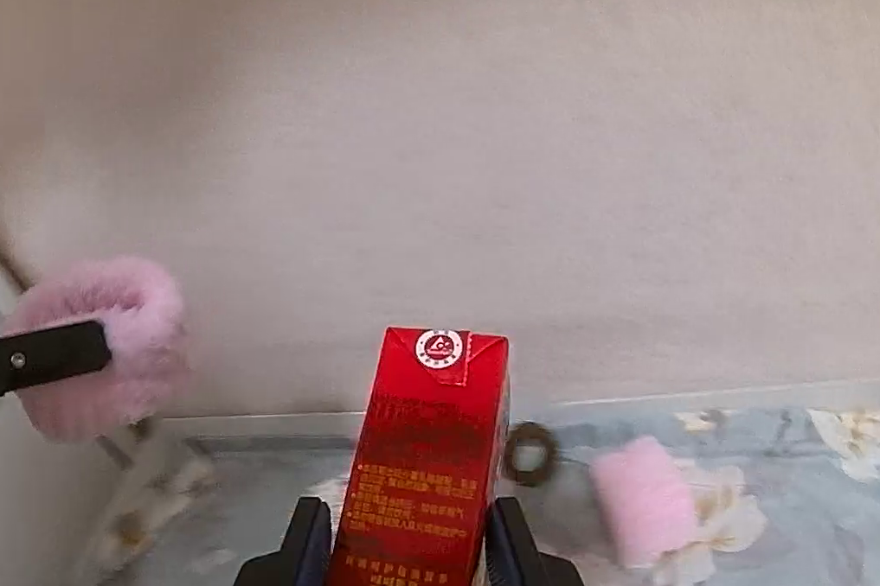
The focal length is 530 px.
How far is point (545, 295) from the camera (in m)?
0.301
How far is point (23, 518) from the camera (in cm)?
39.4
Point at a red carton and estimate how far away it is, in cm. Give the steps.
Position in the image: (419, 507)
Endpoints: (345, 492), (485, 522)
Size in the image = √((485 − 345)² + (522 − 492)²) = 143 px
True size ≈ 3.0 cm
Depth = focal length × true size ÷ size in the image = 530 × 3.0 ÷ 143 = 11.1 cm
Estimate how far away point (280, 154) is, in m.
0.292
